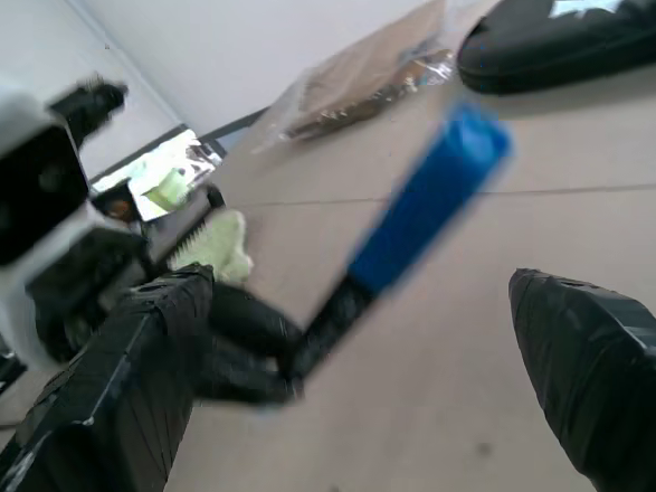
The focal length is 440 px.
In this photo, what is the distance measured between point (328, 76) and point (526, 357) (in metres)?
0.59

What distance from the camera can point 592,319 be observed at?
0.07m

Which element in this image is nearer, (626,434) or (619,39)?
(626,434)

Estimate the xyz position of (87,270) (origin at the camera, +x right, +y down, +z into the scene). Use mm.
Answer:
(-82, 8, 146)

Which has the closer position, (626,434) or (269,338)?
(626,434)

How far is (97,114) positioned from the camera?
0.16 meters

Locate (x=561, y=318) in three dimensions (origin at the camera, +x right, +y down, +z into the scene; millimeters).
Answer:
(42, 13, 79)

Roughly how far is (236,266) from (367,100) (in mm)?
241

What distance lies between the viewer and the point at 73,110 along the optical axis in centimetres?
15.0

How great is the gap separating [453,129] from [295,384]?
0.09 meters

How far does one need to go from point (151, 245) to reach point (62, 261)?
0.098 ft

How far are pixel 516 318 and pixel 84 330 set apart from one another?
13.2cm

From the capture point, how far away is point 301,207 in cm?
44.1

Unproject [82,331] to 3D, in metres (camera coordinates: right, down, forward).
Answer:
(-0.082, 0.029, 0.143)

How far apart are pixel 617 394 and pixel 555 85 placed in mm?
326

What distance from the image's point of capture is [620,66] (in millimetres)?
295

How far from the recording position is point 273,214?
47.1 centimetres

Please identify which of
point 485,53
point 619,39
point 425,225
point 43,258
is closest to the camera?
point 425,225

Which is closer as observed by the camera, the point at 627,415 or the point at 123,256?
the point at 627,415

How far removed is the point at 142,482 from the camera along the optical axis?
63 mm

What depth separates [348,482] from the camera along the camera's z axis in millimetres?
205

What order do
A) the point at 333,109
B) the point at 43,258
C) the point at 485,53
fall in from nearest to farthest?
the point at 43,258 → the point at 485,53 → the point at 333,109

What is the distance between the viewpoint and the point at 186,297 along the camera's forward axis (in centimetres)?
8.5
